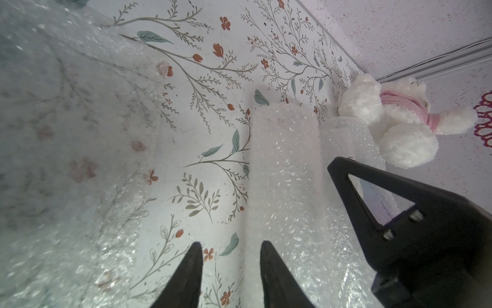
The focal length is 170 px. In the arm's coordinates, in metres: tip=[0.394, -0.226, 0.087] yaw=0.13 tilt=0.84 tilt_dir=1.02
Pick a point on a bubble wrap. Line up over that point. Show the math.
Bubble wrap: pixel (298, 216)
Spot straight below the gripper: (184, 222)
Error right in the picture ~ 0.093 m
Error up in the picture ~ 0.003 m
Picture right, in the arm's axes = (cos(yaw), sin(yaw)) = (cos(0.13), sin(0.13)) = (0.992, 0.130)
Picture up, in the arm's axes = (-sin(yaw), cos(yaw)) = (-0.130, 0.992)
Move = error right * picture right + error up * picture up = 0.093 * (0.992, 0.130) + 0.003 * (-0.130, 0.992) = (0.092, 0.015) m
New position = tip + move = (0.394, -0.226) + (0.092, 0.015) = (0.486, -0.211) m
Distance to move = sqrt(0.092**2 + 0.015**2) = 0.093 m
Lined up already (within 0.02 m)? 0.093 >= 0.02, so no
